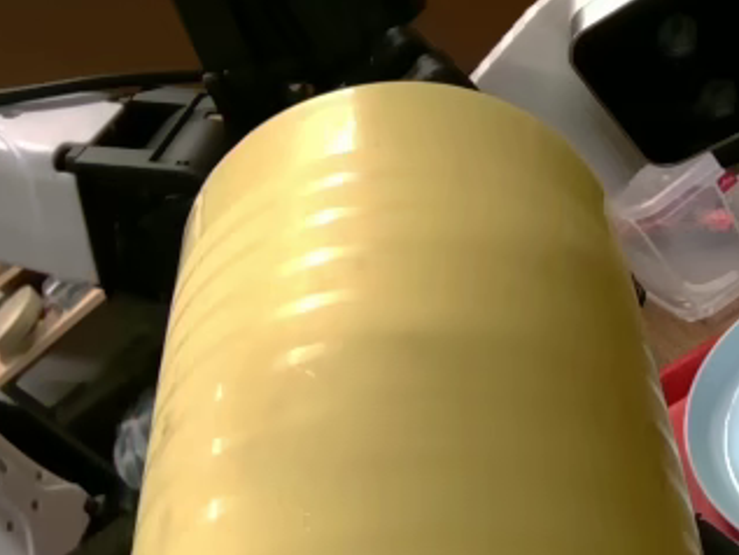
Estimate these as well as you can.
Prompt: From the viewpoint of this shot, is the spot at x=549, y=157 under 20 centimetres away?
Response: Yes

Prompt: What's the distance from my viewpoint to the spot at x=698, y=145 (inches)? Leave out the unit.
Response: 6.4

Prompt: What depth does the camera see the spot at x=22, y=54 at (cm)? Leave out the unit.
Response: 81.4

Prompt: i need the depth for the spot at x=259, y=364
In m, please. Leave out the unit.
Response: 0.076

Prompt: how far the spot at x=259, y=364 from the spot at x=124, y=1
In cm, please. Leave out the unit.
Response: 82.9

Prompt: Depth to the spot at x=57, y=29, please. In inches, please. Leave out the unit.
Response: 31.8

